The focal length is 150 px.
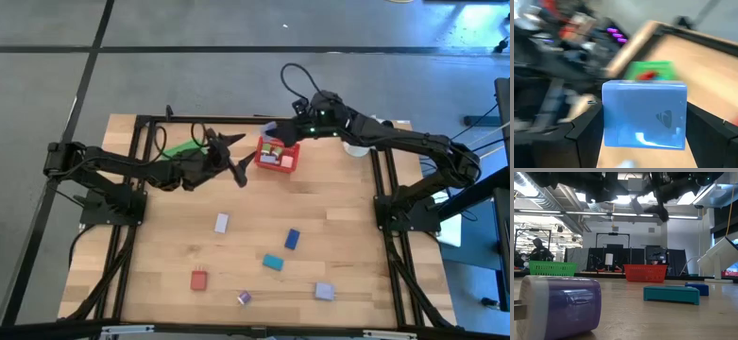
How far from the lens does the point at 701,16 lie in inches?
68.12

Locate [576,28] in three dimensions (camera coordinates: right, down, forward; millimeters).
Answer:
(-706, -803, 2197)

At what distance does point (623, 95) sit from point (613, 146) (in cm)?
3.7

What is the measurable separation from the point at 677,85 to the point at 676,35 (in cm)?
49.5

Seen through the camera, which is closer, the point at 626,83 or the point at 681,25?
the point at 626,83

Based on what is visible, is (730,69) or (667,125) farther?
(730,69)

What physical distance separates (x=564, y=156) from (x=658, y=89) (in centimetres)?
6.6

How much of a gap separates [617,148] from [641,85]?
422 millimetres

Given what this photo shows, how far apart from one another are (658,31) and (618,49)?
2.043 m

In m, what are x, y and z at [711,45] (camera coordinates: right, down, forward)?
(0.237, -0.106, 0.409)

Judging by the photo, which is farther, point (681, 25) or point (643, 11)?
point (643, 11)

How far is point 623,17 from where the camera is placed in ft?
11.168

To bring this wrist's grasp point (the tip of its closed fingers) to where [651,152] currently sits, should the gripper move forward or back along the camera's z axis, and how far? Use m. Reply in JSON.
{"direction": "forward", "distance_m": 0.277}

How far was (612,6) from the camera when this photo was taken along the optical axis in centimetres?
418.9

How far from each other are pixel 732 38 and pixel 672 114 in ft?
5.204

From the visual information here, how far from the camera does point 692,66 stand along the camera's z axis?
42.8 cm

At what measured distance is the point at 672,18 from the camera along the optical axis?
2105 mm

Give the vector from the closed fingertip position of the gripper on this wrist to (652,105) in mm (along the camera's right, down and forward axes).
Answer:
(4, -4, -9)

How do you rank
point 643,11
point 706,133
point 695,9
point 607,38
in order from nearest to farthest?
point 706,133, point 695,9, point 607,38, point 643,11

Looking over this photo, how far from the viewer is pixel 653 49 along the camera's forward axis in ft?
1.973

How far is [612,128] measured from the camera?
0.342 feet

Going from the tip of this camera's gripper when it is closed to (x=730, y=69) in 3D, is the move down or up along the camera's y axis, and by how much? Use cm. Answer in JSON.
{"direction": "up", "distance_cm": 5.2}

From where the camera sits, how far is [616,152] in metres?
0.468

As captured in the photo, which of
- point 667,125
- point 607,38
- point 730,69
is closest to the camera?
point 667,125

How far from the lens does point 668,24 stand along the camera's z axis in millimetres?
581

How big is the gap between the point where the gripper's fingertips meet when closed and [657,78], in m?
0.384

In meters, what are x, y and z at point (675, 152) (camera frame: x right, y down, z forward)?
(0.114, 0.157, 0.344)
